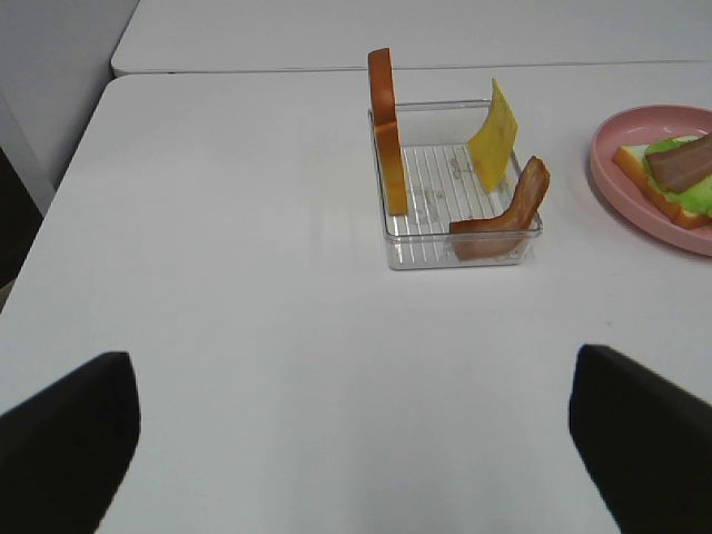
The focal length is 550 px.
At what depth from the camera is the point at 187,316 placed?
0.459m

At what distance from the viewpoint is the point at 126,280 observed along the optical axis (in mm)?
485

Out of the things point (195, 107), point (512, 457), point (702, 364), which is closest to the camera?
point (512, 457)

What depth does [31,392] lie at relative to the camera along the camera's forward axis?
0.415 meters

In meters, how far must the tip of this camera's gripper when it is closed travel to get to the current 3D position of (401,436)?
0.291

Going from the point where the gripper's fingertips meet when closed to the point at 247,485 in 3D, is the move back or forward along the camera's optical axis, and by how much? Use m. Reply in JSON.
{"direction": "forward", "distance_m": 0.249}

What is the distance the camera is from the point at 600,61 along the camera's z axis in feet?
2.370

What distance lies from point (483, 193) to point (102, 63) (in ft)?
1.695

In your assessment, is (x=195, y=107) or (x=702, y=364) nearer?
(x=702, y=364)

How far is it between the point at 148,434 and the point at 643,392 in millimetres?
373

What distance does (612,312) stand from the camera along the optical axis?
46.2 cm

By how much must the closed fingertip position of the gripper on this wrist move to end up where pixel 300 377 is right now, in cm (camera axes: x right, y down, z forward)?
(-4.1, 7.2, 30.1)

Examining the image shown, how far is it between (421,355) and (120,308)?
25.3cm

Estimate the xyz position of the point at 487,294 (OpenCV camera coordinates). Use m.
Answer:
(0.116, 0.045, 0.475)

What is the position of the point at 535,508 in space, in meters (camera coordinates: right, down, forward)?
(0.118, 0.173, 0.359)

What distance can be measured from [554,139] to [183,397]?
46.7 cm

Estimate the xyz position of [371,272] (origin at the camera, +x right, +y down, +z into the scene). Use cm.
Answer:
(1.5, 2.6, 49.1)

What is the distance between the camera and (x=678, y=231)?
0.482 m

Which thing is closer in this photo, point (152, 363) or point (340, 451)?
point (340, 451)

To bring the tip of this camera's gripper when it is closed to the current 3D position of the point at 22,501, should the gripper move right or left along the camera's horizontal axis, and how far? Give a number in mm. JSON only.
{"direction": "left", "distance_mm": 48}

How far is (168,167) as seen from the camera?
58.8cm

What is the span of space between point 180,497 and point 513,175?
16.52 inches

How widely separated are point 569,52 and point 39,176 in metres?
0.662

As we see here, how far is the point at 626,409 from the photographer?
100mm

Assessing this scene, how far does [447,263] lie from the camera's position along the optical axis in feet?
1.608

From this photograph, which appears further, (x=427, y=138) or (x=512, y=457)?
(x=427, y=138)

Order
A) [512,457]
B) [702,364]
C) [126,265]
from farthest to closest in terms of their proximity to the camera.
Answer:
[126,265] → [702,364] → [512,457]
